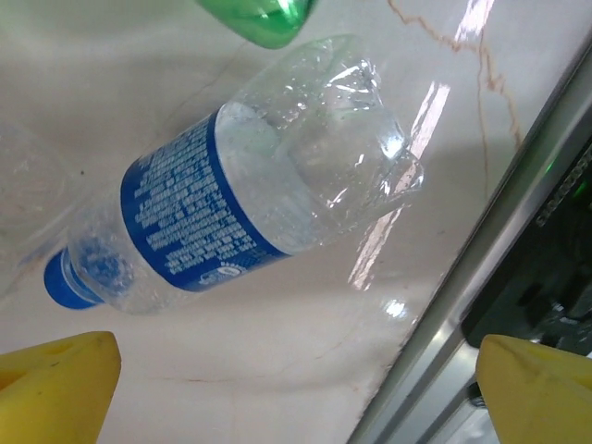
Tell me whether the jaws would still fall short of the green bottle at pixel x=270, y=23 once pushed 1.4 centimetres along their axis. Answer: yes
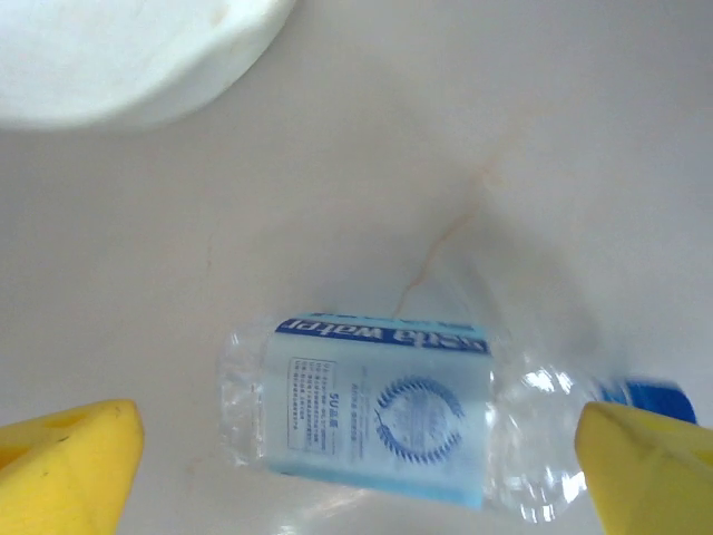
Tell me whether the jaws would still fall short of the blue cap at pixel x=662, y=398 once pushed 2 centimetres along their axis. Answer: yes
